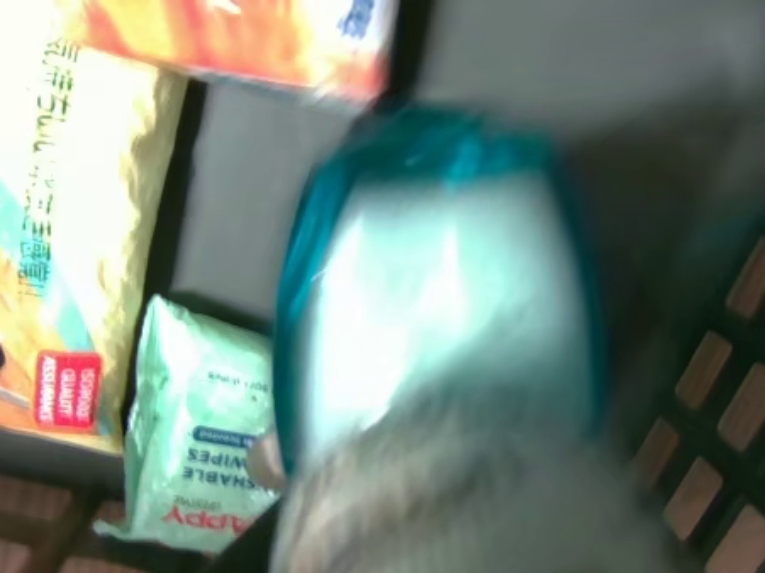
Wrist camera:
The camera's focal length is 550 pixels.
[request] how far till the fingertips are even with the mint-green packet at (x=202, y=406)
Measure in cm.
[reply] 7.1
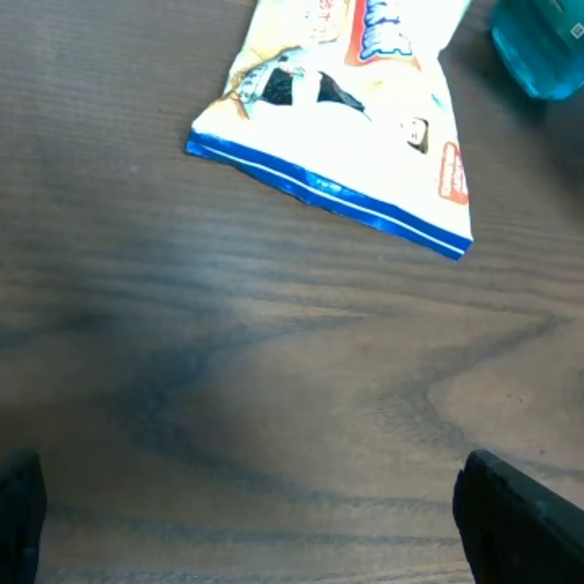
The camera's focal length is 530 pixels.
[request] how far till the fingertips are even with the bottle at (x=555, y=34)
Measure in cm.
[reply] 26.5
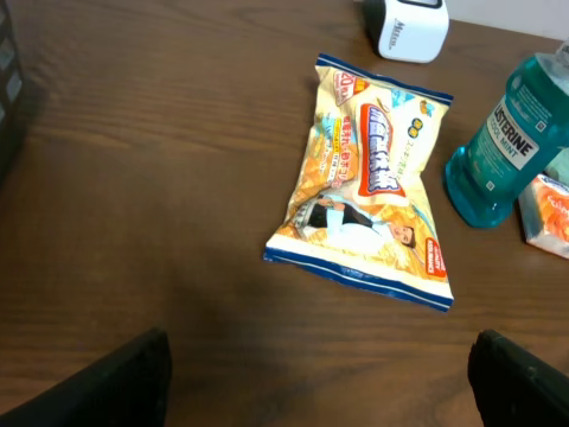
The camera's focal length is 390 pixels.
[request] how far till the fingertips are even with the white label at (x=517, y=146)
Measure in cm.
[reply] 21.0
